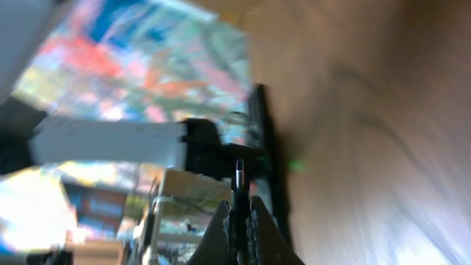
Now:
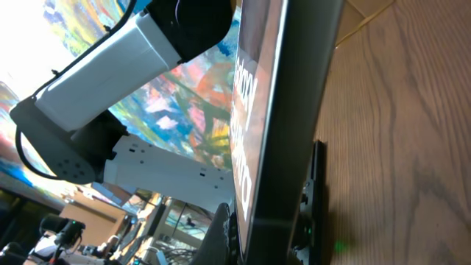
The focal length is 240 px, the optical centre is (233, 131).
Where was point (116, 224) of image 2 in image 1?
[119, 258]
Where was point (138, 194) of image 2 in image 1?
[128, 215]
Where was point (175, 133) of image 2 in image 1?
hidden
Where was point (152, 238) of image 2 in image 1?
[150, 248]
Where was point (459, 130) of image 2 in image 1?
[353, 17]
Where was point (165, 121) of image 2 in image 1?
hidden
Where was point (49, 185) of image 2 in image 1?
[34, 242]
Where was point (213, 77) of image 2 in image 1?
[156, 69]
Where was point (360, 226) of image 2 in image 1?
[303, 135]
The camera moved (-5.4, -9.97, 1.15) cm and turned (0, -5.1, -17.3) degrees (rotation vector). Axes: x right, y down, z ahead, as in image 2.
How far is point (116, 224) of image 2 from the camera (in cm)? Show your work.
Match in image 1: (119, 258)
Lens distortion: small
Corrected for the turn = (119, 258) rotated by (0, 5.1, 17.3) degrees = (113, 218)
Shift in y = 218 - 224 = -6 px, too small to triangulate
Depth ≈ 349.2 cm
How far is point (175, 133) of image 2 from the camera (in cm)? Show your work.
Match in image 1: hidden, so can't triangulate
Depth ≈ 135.8 cm
